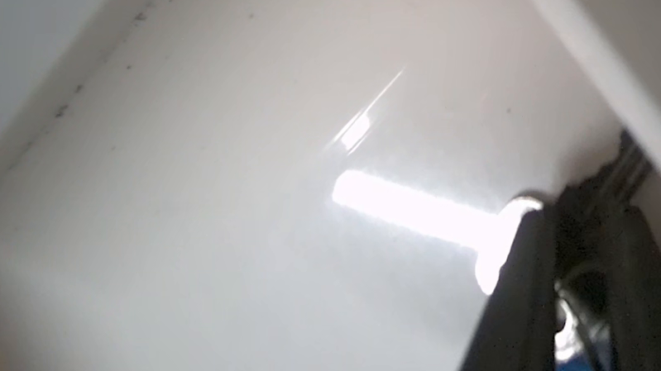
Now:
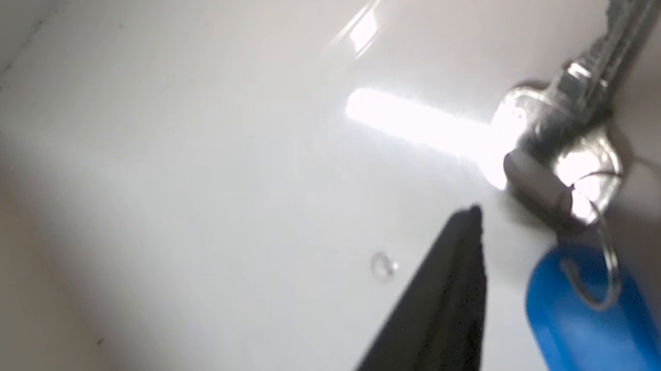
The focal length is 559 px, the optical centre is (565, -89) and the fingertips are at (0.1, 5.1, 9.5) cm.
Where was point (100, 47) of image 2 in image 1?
[89, 165]
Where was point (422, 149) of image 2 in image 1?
[421, 243]
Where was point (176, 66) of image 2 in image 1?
[165, 182]
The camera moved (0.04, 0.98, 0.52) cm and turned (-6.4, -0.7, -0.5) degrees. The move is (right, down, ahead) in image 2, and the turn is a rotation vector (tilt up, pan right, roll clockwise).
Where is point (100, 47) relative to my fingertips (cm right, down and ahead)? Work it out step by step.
Match in image 1: (89, 165)
Lens distortion: small, but non-square pixels can throw off triangulation
Estimated depth ≈ 12.8 cm
Right of the camera ≈ -10.7 cm
Down from the camera ≈ 2.9 cm
Offset = (right, down, depth) − fingertips = (-10.7, 2.9, 12.8) − (0.1, 5.1, 9.5) = (-10.8, -2.2, 3.3) cm
Between the fingers? no
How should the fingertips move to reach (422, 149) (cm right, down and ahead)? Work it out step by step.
Match in image 1: (421, 243)
Lens distortion: small, but non-square pixels can throw off triangulation
Estimated depth ≈ 11.0 cm
Right of the camera ≈ -2.8 cm
Down from the camera ≈ 4.4 cm
Offset = (right, down, depth) − fingertips = (-2.8, 4.4, 11.0) − (0.1, 5.1, 9.5) = (-2.9, -0.7, 1.5) cm
Between the fingers? no
